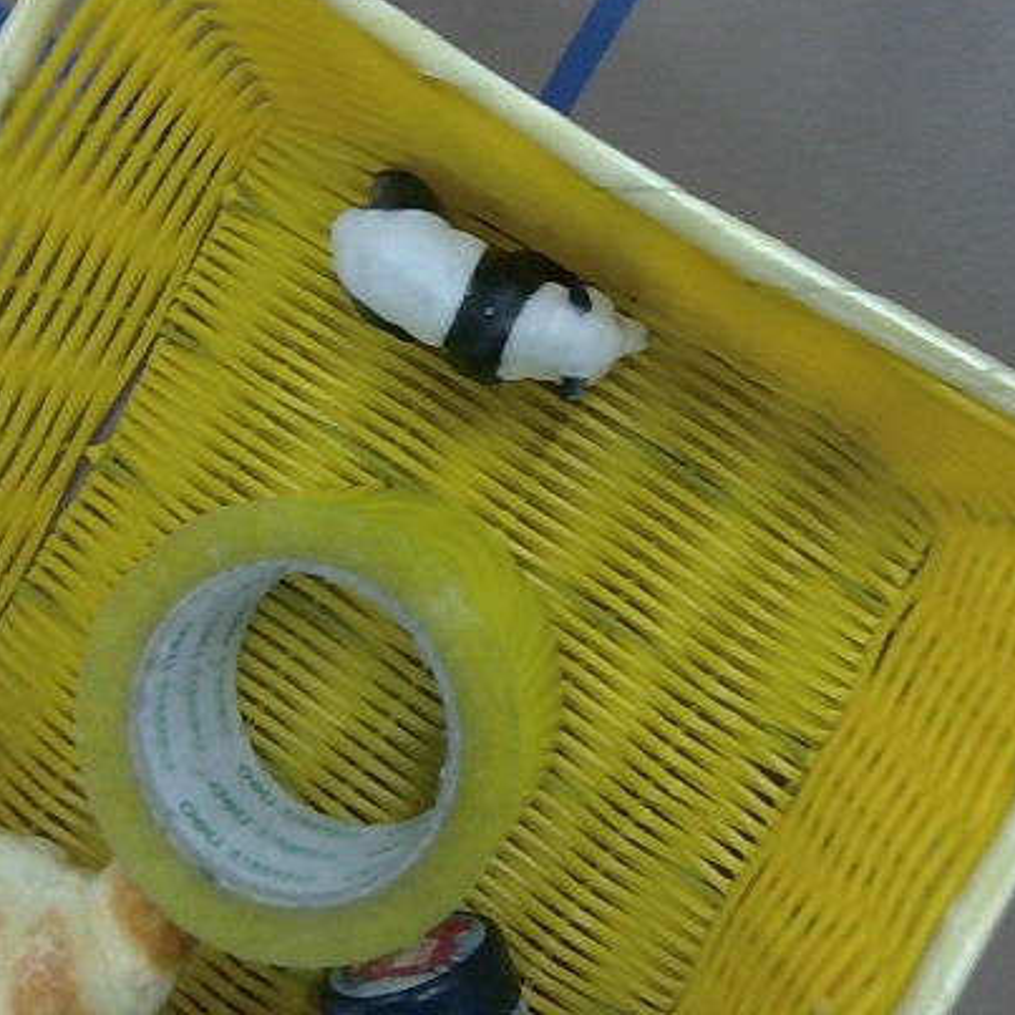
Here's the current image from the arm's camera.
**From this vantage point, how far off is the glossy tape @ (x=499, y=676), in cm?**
27 cm

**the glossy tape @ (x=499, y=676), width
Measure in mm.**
119 mm

